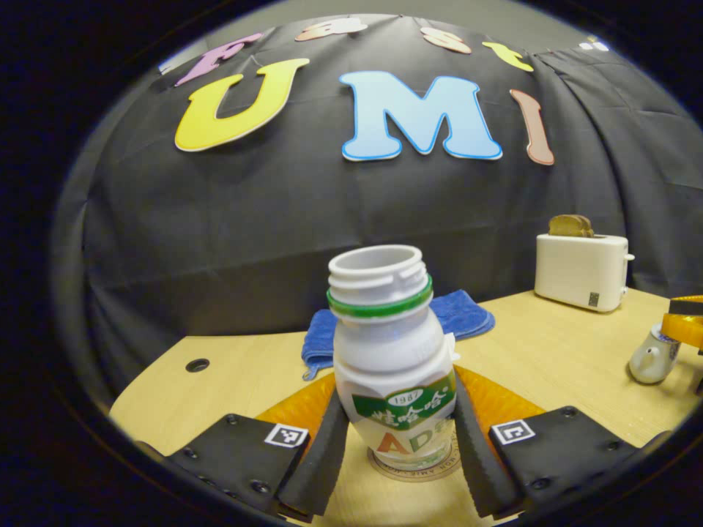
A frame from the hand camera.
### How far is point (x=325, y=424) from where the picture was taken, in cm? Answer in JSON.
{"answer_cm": 7.8}

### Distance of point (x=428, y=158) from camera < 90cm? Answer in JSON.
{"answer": true}

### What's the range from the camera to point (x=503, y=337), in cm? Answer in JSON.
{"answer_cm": 31.4}

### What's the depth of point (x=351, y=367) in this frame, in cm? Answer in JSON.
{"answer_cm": 8.7}

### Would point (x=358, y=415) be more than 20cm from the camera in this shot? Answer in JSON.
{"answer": false}

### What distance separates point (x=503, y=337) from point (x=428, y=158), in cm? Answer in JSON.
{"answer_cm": 43.1}

